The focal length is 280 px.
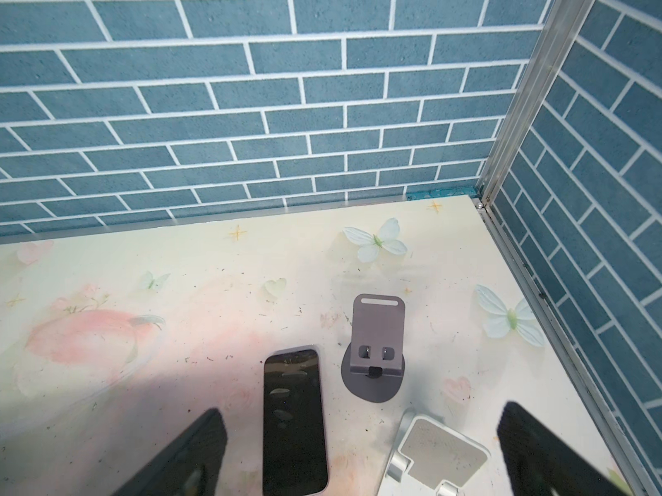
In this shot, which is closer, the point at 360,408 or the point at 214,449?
the point at 214,449

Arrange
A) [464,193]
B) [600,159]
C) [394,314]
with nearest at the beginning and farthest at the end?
1. [394,314]
2. [600,159]
3. [464,193]

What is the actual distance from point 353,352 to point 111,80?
0.447m

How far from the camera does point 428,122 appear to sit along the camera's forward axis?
0.469 m

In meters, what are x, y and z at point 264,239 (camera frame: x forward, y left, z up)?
(0.517, 0.116, 0.012)

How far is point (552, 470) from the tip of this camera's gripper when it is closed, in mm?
55

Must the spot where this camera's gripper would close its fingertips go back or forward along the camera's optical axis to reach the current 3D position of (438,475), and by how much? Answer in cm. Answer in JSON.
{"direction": "forward", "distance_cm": 15.4}

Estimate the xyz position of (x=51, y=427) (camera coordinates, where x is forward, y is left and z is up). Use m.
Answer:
(0.361, 0.333, -0.201)

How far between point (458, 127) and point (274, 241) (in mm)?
376

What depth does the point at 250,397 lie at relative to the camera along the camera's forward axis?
1.188 feet

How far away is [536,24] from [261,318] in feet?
1.810

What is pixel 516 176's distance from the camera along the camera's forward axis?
0.496m

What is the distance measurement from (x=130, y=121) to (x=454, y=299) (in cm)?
54.2

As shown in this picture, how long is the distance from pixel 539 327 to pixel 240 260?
0.482 m

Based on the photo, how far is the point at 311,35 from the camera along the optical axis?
0.370 metres

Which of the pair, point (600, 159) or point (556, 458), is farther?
point (600, 159)

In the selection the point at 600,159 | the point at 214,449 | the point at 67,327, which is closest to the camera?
the point at 214,449

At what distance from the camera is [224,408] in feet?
1.170

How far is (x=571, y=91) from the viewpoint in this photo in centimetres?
37.2

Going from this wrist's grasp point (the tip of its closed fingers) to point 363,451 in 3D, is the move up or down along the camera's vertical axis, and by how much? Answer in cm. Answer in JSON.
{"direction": "down", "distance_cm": 16.8}

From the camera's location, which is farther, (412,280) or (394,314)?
(412,280)

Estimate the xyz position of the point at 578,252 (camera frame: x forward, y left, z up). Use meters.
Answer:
(0.375, -0.362, -0.006)

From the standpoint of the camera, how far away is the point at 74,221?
1.867 ft

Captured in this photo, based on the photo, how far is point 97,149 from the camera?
18.42 inches

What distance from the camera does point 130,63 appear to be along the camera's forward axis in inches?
15.22

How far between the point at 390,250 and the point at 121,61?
0.439 metres

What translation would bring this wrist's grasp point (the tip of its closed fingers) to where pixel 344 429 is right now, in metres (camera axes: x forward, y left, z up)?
(0.238, -0.008, -0.151)
